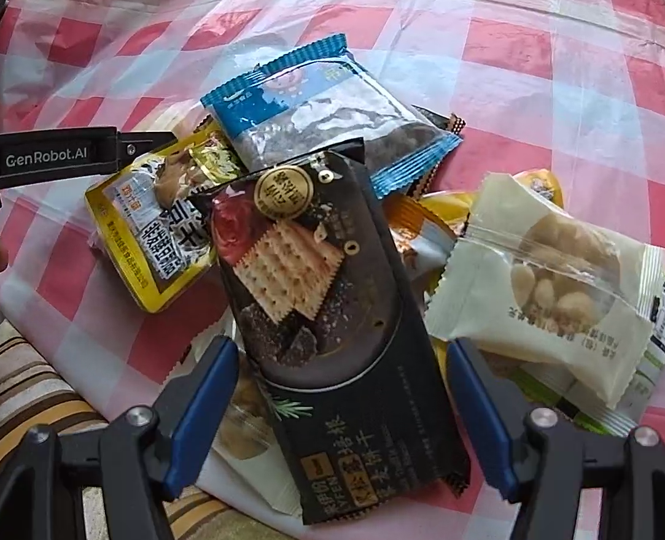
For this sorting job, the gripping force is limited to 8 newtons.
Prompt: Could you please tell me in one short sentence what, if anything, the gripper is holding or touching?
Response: The gripper's open jaws are on either side of the black packet, but it doesn't appear to be gripping anything.

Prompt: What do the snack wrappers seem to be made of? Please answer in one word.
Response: Plastic

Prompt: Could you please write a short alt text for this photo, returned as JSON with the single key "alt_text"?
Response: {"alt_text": "A pile of packaged snacks on a pink and white checked cloth, seen from a gripper's camera"}

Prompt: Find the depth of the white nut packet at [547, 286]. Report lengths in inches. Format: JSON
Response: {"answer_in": 4.3}

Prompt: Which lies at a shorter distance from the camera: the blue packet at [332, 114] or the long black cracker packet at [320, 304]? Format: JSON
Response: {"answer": "long black cracker packet"}

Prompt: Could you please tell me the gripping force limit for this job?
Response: 8 newtons

